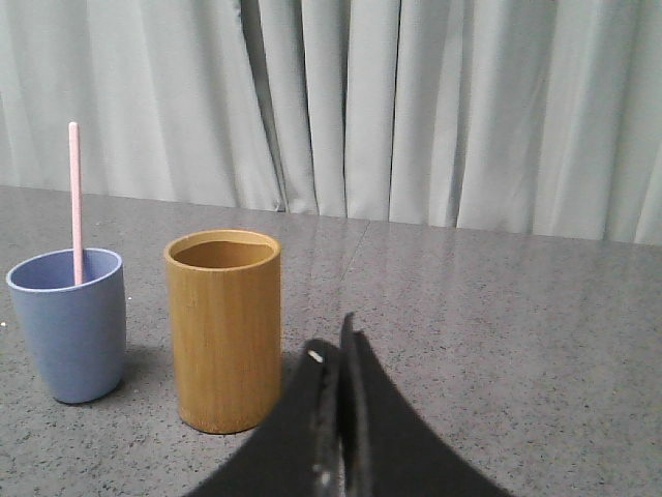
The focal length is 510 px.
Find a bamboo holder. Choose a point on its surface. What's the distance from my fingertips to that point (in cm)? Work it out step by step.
Where the fingertips would meet: at (340, 376), depth ≈ 11.7 cm
Bamboo holder: at (223, 271), depth ≈ 33.2 cm
Ahead = object depth - fingertip depth = 33.2 - 11.7 = 21.5 cm
Right of the fingertips ≈ -7.1 cm
Down from the fingertips ≈ -0.9 cm
Straight-line distance = √(ahead² + right² + down²) = √(21.5² + (-7.1)² + (-0.9)²) = 22.7 cm
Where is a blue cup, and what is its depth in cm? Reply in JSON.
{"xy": [72, 323], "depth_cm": 36.8}
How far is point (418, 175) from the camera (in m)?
0.802
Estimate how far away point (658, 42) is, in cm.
67.7
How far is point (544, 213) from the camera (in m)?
0.784
